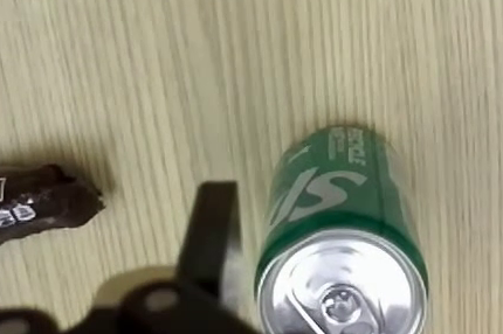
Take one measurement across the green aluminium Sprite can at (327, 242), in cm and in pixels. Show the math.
Physical size ≈ 5.1 cm
Edges: (267, 232), (423, 260)
Size in pixels = √((423 − 267)² + (260 − 232)²) = 158 px
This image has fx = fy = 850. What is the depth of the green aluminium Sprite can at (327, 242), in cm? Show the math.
Depth = focal length × physical size ÷ size in pixels = 850 × 5.1 ÷ 158 = 27.4 cm
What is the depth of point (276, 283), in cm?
26.9
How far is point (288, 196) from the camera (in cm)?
29.8
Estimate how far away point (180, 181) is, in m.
0.37
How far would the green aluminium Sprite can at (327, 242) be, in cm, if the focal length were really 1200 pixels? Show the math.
Depth = focal length × physical size ÷ size in pixels = 1200 × 5.1 ÷ 158 = 38.7 cm
